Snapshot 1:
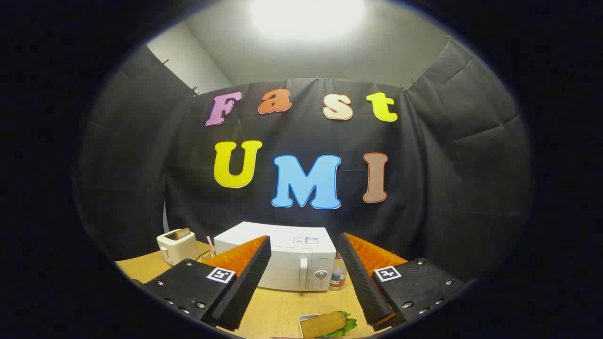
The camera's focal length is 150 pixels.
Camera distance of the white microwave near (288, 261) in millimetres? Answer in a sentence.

Seen from the camera, the white microwave near (288, 261) lies at a depth of 402 millimeters.

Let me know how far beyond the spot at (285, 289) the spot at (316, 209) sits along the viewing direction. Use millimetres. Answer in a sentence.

The depth of the spot at (316, 209) exceeds that of the spot at (285, 289) by 332 millimeters.

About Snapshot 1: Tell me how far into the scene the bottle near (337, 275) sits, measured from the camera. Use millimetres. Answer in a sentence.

The distance between the lens and the bottle near (337, 275) is 403 millimeters.

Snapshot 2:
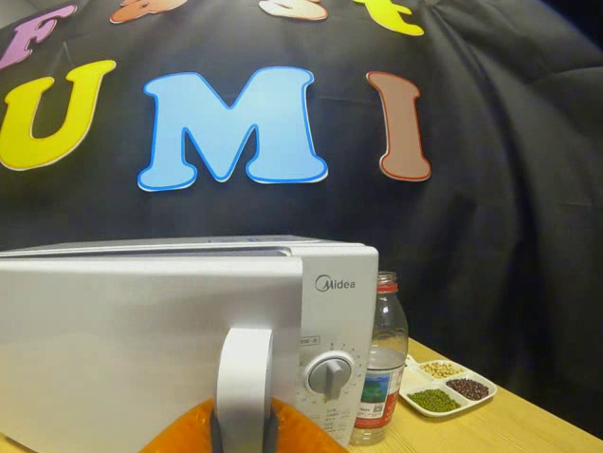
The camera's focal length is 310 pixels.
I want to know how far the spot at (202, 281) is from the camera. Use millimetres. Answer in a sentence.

The spot at (202, 281) is at a depth of 137 millimeters.

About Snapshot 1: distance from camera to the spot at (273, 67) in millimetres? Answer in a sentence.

From the lens, the spot at (273, 67) is about 1694 millimeters away.

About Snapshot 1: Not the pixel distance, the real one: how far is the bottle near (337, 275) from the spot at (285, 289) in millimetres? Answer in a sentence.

The vector from the bottle near (337, 275) to the spot at (285, 289) has a length of 197 millimeters.

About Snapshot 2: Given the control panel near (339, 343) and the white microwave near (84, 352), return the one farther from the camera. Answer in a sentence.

Of the control panel near (339, 343) and the white microwave near (84, 352), the one with the larger depth is the control panel.

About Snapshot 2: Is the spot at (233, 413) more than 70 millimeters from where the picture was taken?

Yep

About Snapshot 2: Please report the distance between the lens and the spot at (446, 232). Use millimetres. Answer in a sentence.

The camera sees the spot at (446, 232) at a depth of 643 millimeters.

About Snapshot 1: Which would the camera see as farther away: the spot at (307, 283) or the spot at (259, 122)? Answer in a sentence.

Ranking the spot at (307, 283) and the spot at (259, 122) by depth, the farther comes out as the spot at (259, 122).

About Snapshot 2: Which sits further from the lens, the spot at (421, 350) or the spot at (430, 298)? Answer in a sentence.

Between the spot at (430, 298) and the spot at (421, 350), the more distant from the lens is the spot at (430, 298).

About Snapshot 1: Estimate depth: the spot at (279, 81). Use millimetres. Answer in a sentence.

The scene depth at the spot at (279, 81) is 928 millimeters.

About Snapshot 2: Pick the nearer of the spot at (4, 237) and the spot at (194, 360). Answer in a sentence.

Comparing the spot at (4, 237) and the spot at (194, 360), the smaller distance from the camera belongs to the spot at (194, 360).

